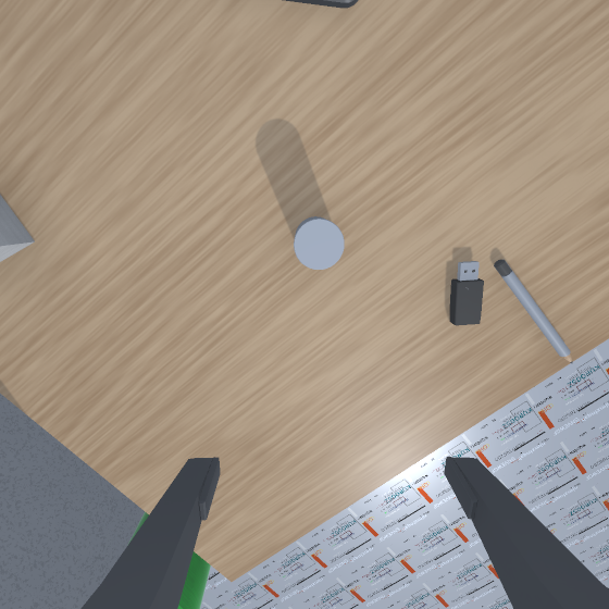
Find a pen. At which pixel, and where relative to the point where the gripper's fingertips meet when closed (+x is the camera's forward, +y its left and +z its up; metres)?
[533, 309], offset (0.128, -0.148, 0.045)

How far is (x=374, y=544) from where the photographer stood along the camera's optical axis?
3.568ft

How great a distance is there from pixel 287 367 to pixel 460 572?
1336mm

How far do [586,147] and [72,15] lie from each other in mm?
311

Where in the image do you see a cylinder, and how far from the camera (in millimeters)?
(318, 243), 179 millimeters

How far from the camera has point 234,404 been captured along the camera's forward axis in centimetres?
25.5

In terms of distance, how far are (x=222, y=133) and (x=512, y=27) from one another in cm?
17.7

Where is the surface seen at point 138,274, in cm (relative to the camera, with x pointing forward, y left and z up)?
(22.7, 11.2, 2.0)

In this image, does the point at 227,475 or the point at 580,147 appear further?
the point at 227,475

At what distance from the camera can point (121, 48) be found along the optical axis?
191mm

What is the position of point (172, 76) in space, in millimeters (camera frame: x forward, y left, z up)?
(195, 77, 133)

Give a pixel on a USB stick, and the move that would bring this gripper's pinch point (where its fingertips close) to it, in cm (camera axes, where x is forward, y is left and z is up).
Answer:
[467, 295], offset (12.2, -9.9, 5.4)

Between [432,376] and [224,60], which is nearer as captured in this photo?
[224,60]

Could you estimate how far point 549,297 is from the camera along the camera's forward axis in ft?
0.771

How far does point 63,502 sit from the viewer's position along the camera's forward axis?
409 millimetres

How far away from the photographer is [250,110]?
0.201 meters

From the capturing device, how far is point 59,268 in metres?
0.225

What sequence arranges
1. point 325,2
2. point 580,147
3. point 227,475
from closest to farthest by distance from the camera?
point 325,2 < point 580,147 < point 227,475

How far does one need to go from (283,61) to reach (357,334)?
176mm

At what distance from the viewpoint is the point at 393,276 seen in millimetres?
230
